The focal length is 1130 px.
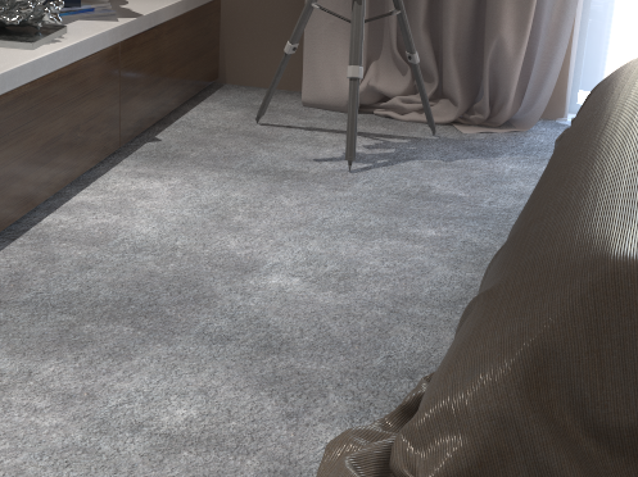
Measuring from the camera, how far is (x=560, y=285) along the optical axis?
3.88 feet

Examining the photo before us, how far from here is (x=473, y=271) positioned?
2.69m

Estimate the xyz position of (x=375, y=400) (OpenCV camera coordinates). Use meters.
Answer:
(0.10, 0.29, 2.04)

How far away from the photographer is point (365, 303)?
8.09 feet

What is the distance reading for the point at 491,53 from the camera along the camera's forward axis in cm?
397

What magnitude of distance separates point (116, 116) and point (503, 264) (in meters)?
2.21

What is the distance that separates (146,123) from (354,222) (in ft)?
3.29

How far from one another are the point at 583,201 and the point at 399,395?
763 millimetres

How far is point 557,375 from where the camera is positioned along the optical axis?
1.15 meters

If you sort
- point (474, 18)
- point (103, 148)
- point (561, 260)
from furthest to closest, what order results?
point (474, 18)
point (103, 148)
point (561, 260)

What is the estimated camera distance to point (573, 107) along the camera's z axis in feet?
14.0

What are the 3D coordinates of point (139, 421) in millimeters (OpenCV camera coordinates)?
(-298, 306, 1927)

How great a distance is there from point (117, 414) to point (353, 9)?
73.3 inches

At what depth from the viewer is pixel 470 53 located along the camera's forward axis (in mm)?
4114

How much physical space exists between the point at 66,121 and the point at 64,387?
1.16 meters

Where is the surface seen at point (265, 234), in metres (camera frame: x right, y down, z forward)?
(-0.13, -0.01, 2.85)

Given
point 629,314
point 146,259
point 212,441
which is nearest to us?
point 629,314

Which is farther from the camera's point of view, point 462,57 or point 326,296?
point 462,57

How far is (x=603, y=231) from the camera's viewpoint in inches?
49.7

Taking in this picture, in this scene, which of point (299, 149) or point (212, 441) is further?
point (299, 149)

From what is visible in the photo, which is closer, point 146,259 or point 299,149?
point 146,259

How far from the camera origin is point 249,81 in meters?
4.50

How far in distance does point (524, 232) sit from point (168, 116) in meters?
2.67
